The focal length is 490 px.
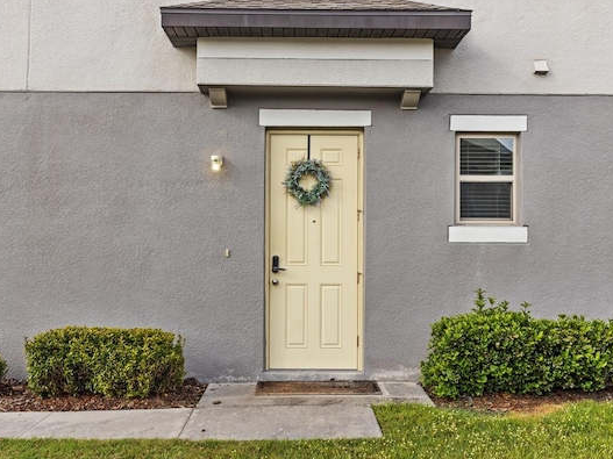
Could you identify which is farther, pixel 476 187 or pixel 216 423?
pixel 476 187

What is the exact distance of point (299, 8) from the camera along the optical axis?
4962mm

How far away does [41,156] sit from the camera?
18.4 ft

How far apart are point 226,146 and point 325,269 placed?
1826 mm

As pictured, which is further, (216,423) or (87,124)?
(87,124)

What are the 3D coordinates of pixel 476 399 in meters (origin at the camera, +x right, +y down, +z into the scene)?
(1.70, 1.70, 4.93)

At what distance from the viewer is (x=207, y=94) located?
18.3ft

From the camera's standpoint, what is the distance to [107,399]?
193 inches

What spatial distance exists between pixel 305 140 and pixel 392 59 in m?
1.32

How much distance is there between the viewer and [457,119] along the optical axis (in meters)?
5.68

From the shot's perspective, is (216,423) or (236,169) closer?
(216,423)

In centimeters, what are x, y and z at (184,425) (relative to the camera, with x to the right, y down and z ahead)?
(-108, 174, 434)

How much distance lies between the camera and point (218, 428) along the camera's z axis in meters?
4.30

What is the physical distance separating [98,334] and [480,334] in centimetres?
387

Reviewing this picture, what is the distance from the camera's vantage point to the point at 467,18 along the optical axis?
5.01 m

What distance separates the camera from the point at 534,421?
14.0 ft

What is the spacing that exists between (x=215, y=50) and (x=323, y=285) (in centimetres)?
289

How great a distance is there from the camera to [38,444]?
392 cm

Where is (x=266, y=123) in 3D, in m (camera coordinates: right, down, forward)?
(-0.46, -1.22, 5.60)

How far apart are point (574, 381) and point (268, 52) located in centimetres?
466

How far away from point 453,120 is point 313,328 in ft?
9.58
